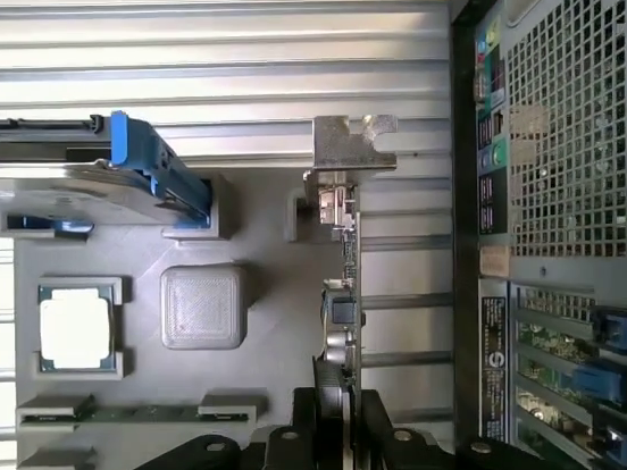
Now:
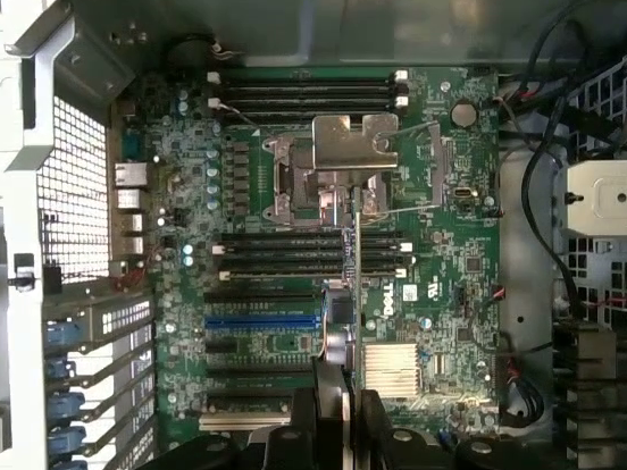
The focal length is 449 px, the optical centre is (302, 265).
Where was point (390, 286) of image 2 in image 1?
out of view
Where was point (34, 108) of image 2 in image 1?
out of view
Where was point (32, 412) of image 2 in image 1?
out of view
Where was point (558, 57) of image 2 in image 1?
out of view
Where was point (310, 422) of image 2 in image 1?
on the gripper
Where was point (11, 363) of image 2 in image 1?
out of view
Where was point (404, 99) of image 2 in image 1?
out of view
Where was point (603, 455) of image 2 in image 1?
out of view
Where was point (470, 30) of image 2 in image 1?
out of view
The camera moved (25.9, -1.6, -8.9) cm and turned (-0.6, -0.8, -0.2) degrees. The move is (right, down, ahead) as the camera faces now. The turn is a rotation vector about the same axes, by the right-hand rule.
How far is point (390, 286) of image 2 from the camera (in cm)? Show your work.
Match in image 1: out of view, so can't triangulate
Estimated depth ≈ 36.5 cm
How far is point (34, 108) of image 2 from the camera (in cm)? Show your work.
Match in image 1: out of view, so can't triangulate
Estimated depth ≈ 22.9 cm
